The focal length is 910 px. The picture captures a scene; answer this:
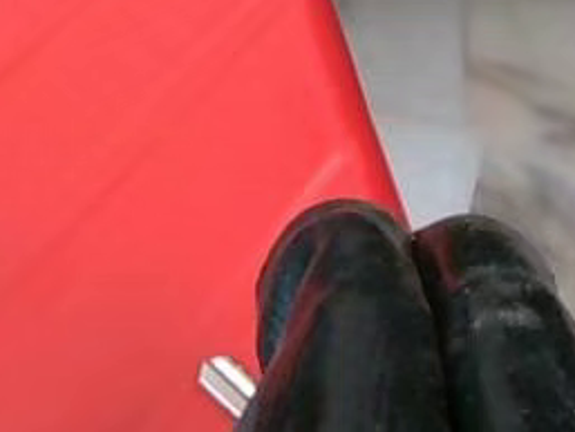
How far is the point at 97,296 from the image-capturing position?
0.181m

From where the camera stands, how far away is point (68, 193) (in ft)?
0.656

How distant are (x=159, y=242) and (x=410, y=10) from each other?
75.1cm

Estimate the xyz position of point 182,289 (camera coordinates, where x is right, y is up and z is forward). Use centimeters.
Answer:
(-2.1, -1.5, 18.1)

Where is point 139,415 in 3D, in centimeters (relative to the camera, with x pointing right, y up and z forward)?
(-2.6, -3.6, 16.4)

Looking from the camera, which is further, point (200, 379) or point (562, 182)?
point (562, 182)

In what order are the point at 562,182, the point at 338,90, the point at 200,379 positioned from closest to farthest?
the point at 200,379
the point at 338,90
the point at 562,182

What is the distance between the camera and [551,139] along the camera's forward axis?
0.781 meters

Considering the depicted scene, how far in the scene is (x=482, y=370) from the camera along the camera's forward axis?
6.3 cm

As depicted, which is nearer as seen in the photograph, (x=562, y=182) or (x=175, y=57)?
(x=175, y=57)

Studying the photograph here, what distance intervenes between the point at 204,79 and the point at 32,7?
0.058 m

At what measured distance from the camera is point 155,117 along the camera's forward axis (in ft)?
0.697

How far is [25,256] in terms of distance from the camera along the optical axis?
0.623 ft

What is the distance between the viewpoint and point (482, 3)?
2.903 feet

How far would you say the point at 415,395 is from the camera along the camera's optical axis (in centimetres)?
6.0

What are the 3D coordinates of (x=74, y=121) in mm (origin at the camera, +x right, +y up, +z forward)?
(-49, 22, 214)

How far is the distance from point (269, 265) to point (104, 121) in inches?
5.00

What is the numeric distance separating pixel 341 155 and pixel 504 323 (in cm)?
13.8

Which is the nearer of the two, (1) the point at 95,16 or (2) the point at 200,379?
(2) the point at 200,379

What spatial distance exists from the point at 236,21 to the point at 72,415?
111mm

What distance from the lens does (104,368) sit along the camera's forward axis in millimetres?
171

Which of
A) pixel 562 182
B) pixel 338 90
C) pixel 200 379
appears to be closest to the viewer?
pixel 200 379

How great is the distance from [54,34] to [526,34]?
0.697 meters
